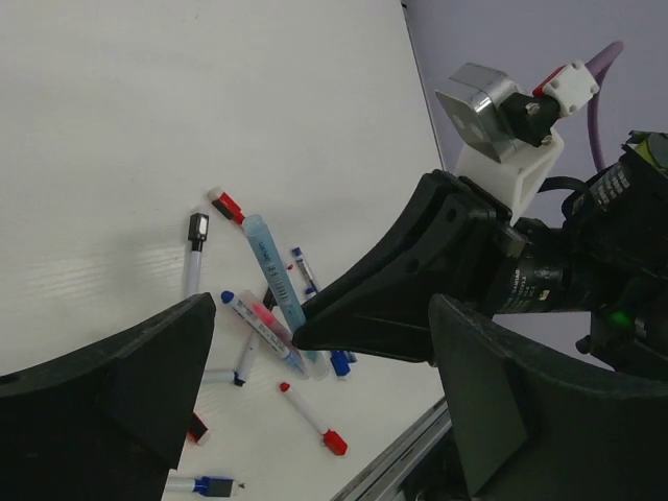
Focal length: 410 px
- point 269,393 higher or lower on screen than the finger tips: lower
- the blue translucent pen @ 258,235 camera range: 19.1 cm
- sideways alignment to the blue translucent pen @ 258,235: left by 3.1 cm
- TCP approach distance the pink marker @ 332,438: 3.5 cm
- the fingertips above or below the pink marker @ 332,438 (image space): above
